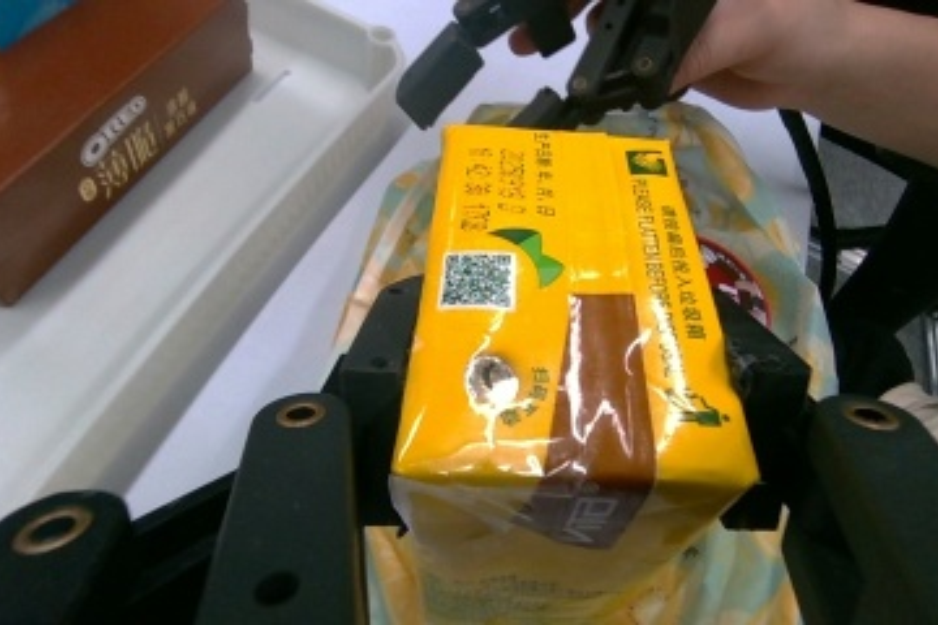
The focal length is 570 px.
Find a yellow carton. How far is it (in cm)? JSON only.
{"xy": [577, 457], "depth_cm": 6.8}
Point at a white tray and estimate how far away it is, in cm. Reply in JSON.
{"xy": [74, 371], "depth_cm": 23.2}
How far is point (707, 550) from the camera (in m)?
0.191
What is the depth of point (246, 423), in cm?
24.0
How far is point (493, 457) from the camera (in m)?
0.067
